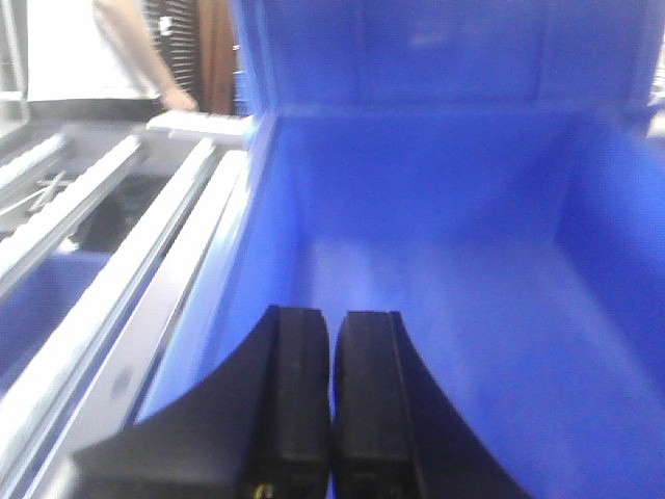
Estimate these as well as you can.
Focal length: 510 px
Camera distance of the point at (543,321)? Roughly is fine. Somewhere near 0.49m.
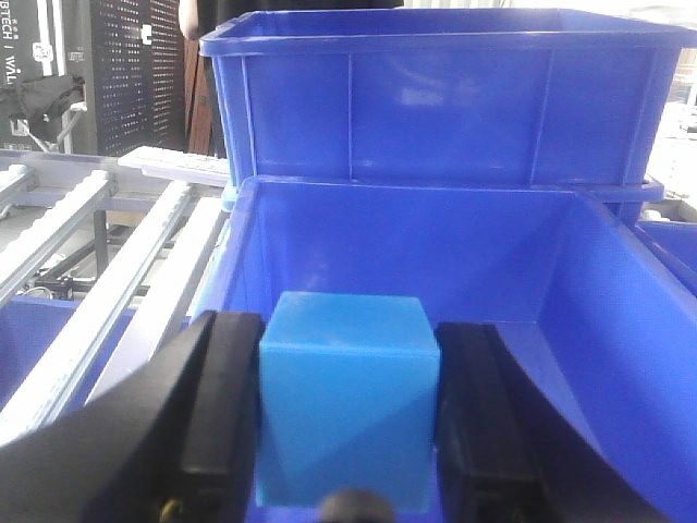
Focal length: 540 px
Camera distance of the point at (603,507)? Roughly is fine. Somewhere near 0.07m.
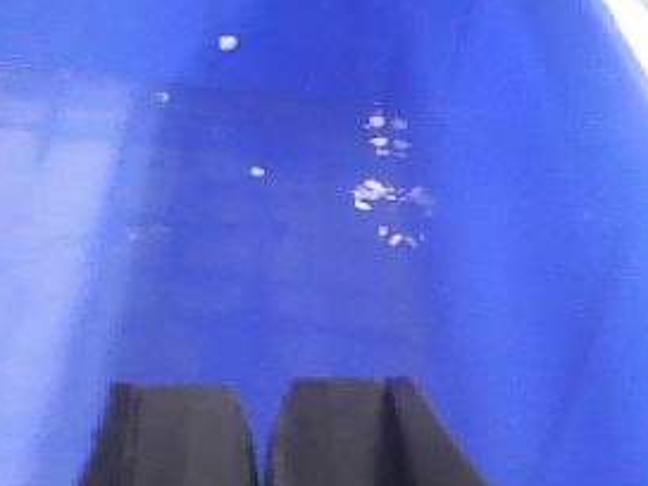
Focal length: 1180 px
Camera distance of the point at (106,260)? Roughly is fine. Somewhere near 0.45m.
